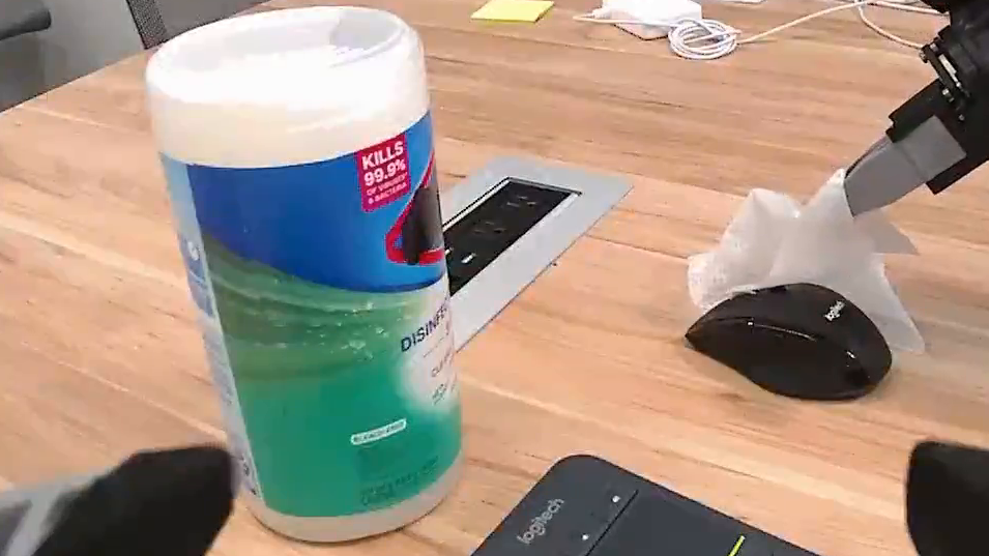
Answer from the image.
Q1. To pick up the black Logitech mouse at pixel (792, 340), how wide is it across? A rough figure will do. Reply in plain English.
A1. Probably around 6 cm.

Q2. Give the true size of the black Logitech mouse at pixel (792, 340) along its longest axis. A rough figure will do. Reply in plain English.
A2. Maybe 9 cm.

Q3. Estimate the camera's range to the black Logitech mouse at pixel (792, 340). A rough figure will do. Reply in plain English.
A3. It's about 51 cm away.

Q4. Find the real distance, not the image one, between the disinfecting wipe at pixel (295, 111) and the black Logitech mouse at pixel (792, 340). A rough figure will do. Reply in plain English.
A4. Around 29 cm.

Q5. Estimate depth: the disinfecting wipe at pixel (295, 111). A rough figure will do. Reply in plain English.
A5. Its depth is about 35 cm.

